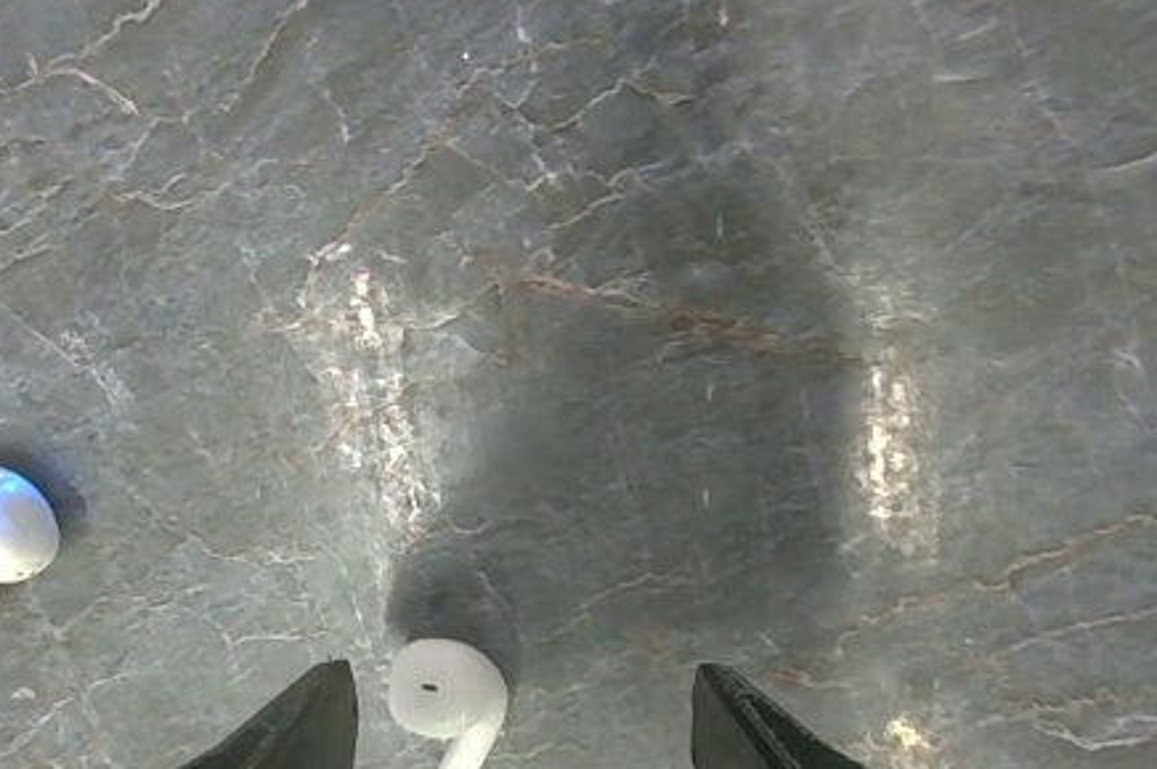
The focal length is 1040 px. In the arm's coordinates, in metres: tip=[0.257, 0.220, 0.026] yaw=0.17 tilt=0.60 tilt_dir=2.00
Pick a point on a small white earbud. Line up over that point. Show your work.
Small white earbud: at (444, 685)
Where the gripper would land: (540, 647)
Error right in the image ~ -0.013 m
Error up in the image ~ -0.004 m
Image right, in the arm's axes = (cos(yaw), sin(yaw)) = (cos(0.17), sin(0.17)) = (0.986, 0.169)
Image up, in the arm's axes = (-sin(yaw), cos(yaw)) = (-0.169, 0.986)
Move = error right * image right + error up * image up = -0.013 * (0.986, 0.169) + (-0.004) * (-0.169, 0.986) = (-0.012, -0.006) m
New position = tip + move = (0.257, 0.220) + (-0.012, -0.006) = (0.245, 0.214) m
Distance to move = sqrt((-0.012)**2 + (-0.006)**2) = 0.013 m
Already lined up (within 0.02 m)? 0.013 < 0.02, so yes
